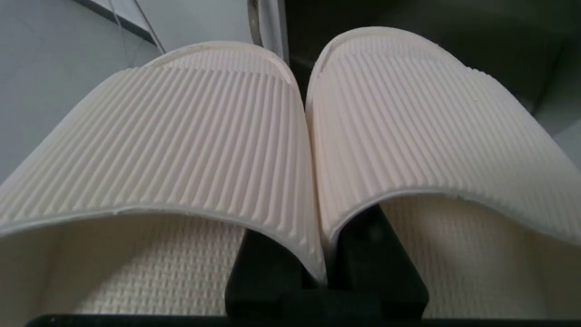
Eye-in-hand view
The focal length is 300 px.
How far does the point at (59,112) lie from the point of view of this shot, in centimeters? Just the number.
116.4
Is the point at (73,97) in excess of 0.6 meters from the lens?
Yes.
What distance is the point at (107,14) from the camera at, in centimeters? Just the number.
94.6
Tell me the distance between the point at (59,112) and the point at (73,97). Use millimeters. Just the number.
78
